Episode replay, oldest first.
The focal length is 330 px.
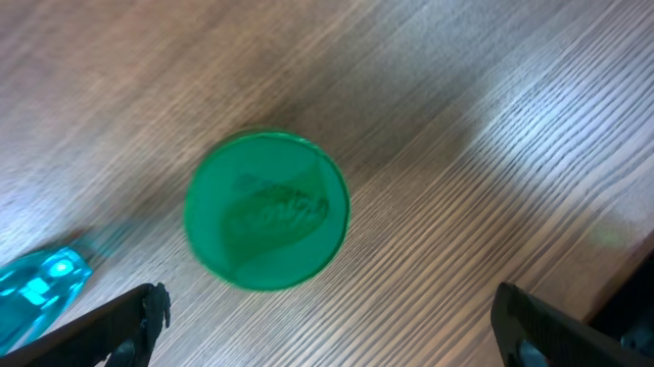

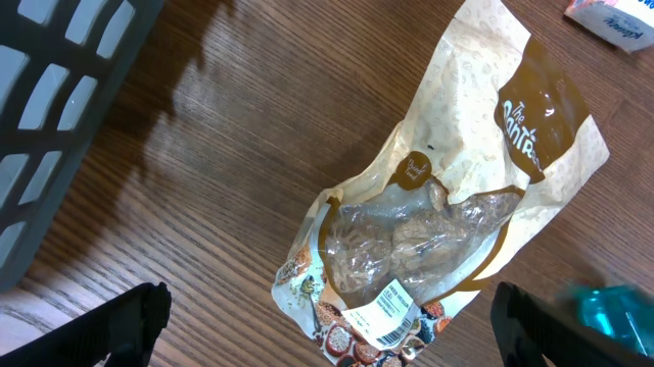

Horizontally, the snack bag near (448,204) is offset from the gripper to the right.
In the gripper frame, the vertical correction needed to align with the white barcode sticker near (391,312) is 8.0 centimetres down.
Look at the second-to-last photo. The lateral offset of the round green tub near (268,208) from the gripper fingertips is 2.3 centimetres left.
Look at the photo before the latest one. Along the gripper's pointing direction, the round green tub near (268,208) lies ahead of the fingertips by 4.5 centimetres.
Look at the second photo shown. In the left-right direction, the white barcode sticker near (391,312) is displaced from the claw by 3.7 centimetres right.
